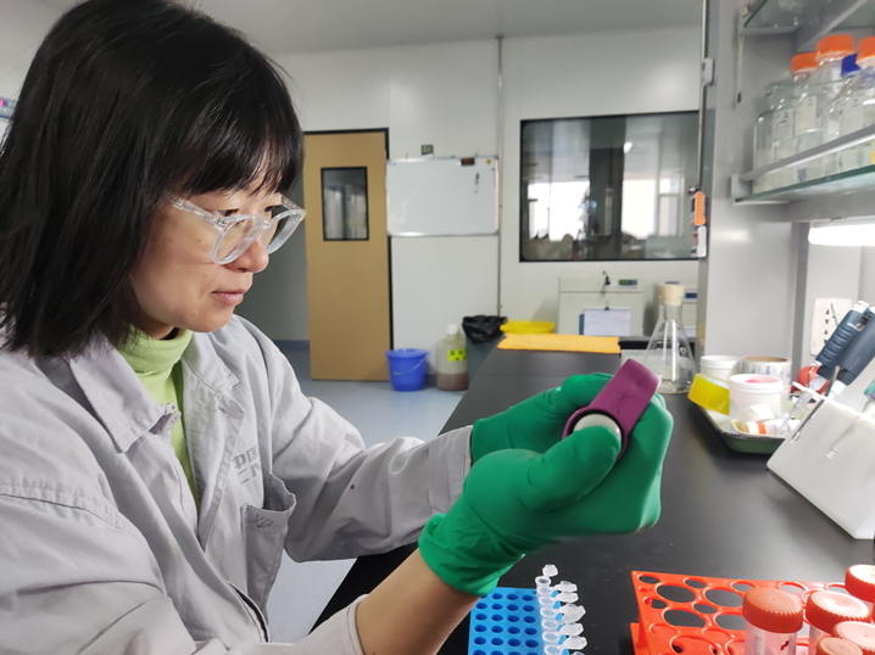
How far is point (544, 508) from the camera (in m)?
0.34
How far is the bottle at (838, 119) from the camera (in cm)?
97.8
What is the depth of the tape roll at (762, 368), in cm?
115.8
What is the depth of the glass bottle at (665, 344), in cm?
140.3
